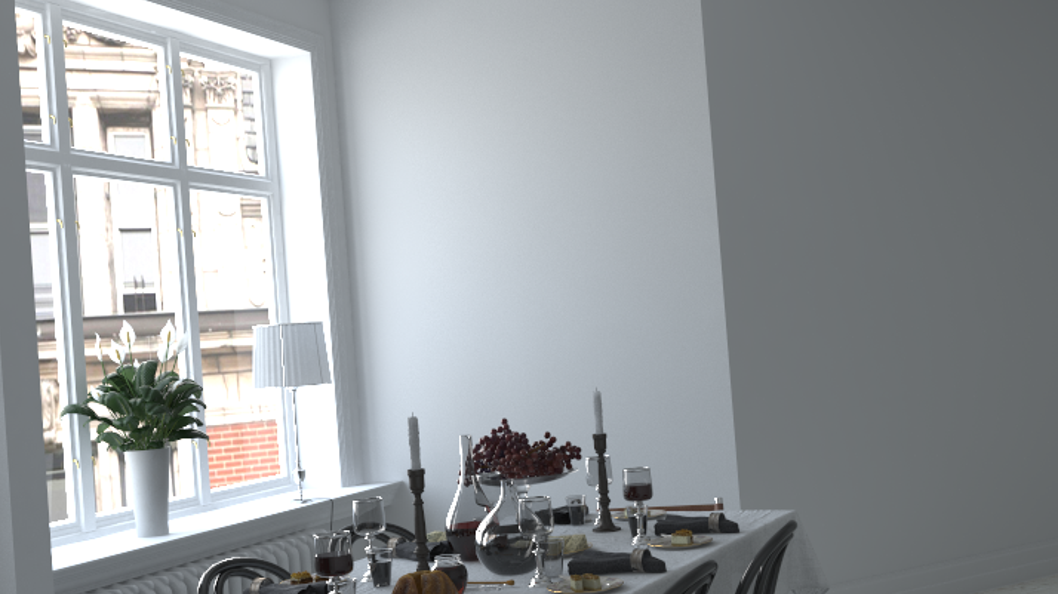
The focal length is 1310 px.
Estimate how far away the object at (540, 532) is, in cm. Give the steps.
Opposite edges: (534, 496), (534, 586)
True span ≈ 22.3 cm
Span in the image = 586 − 496 = 90 px
Depth = focal length × true span / span in the image = 1310 × 22.3 / 90 = 324.6 cm
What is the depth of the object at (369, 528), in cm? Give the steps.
Opposite edges: (370, 496), (375, 585)
True span ≈ 23.7 cm
Span in the image = √((375 − 370)² + (585 − 496)²) = 89 px
Depth = focal length × true span / span in the image = 1310 × 23.7 / 89 = 348.8 cm
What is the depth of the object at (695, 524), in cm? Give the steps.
Opposite edges: (652, 524), (737, 522)
True span ≈ 25.1 cm
Span in the image = √((737 − 652)² + (524 − 522)²) = 85 px
Depth = focal length × true span / span in the image = 1310 × 25.1 / 85 = 386.8 cm
